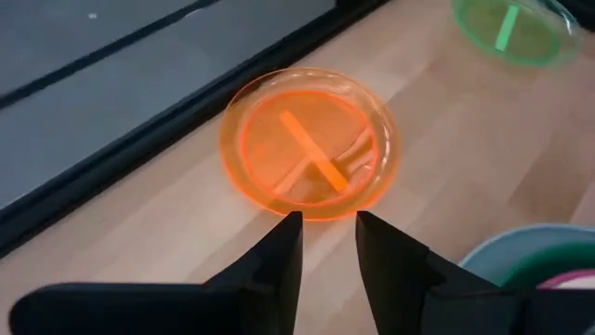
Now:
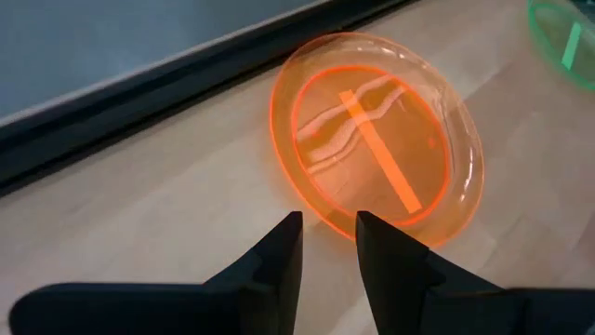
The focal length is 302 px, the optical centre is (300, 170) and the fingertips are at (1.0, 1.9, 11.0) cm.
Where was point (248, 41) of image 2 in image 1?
[200, 95]
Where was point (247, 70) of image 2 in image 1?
[204, 114]
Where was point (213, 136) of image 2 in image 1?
[181, 164]
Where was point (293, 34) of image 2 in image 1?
[235, 81]
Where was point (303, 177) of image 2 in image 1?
[249, 181]
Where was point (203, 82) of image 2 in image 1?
[169, 130]
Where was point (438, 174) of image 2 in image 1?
[363, 159]
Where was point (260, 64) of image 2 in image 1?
[215, 108]
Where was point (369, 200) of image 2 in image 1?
[304, 188]
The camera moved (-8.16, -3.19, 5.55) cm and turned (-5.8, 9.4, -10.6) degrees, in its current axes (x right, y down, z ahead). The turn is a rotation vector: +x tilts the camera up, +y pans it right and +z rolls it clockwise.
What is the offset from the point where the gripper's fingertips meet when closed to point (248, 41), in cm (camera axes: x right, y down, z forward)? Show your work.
Match in image 1: (200, 95)
Lens distortion: small
With the camera's turn undone = (200, 95) rotated by (5.8, -9.4, 10.6) degrees = (157, 31)
Parallax in x = 157 − 248 = -91 px
Pixels from centre = 157 − 300 = -143 px
Depth = (focal length × move right − pixels from centre × move ahead) ÷ parallax = (302 × (-8.16) − (-143) × 5.55) ÷ (-91) = (-2464.32 − (-793.65)) ÷ (-91) = -1670.67 ÷ (-91) = 18.4 cm
Right of the camera = (x − centre x) × depth ÷ focal length = (248 − 300) × 18.4 ÷ 302 = -3.2 cm
Down from the camera = (y − centre y) × depth ÷ focal length = (41 − 170) × 18.4 ÷ 302 = -7.9 cm
From the fingertips = (right, down, depth) − fingertips = (-3.2, -7.9, 18.4) − (1.0, 1.9, 11.0) = (-4.2, -9.8, 7.4) cm
Would closing now pinch that exact spot? no
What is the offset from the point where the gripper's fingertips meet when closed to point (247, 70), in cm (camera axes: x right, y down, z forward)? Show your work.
Match in image 1: (204, 114)
Lens distortion: small
With the camera's turn undone = (204, 114) rotated by (5.8, -9.4, 10.6) degrees = (159, 53)
Parallax in x = 159 − 247 = -88 px
Pixels from centre = 159 − 300 = -141 px
Depth = (focal length × move right − pixels from centre × move ahead) ÷ parallax = (302 × (-8.16) − (-141) × 5.55) ÷ (-88) = (-2464.32 − (-782.55)) ÷ (-88) = -1681.77 ÷ (-88) = 19.1 cm
Right of the camera = (x − centre x) × depth ÷ focal length = (247 − 300) × 19.1 ÷ 302 = -3.4 cm
Down from the camera = (y − centre y) × depth ÷ focal length = (70 − 170) × 19.1 ÷ 302 = -6.3 cm
From the fingertips = (right, down, depth) − fingertips = (-3.4, -6.3, 19.1) − (1.0, 1.9, 11.0) = (-4.4, -8.2, 8.1) cm
Would closing now pinch that exact spot? no
